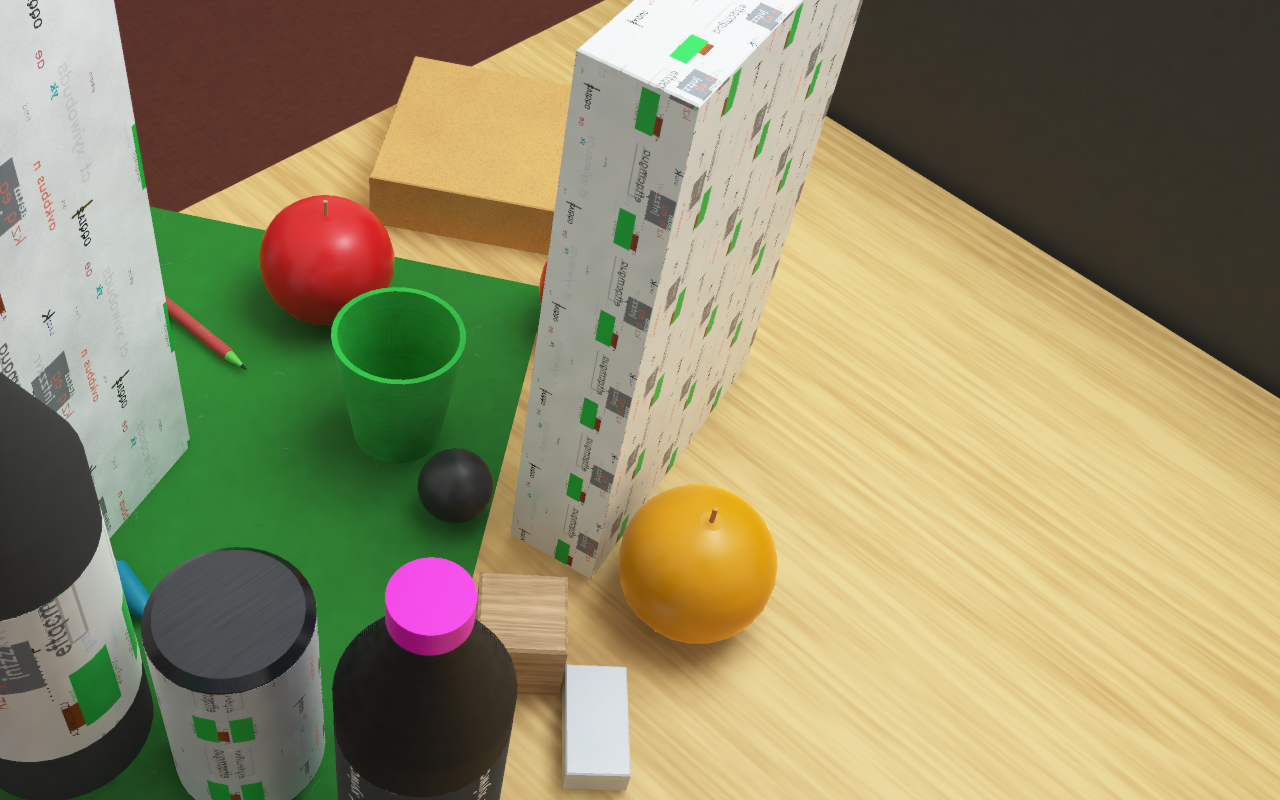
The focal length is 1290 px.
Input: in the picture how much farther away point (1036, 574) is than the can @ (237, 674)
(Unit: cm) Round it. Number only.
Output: 24
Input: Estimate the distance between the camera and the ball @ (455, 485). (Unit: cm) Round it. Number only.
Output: 67
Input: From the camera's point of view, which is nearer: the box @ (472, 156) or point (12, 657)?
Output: point (12, 657)
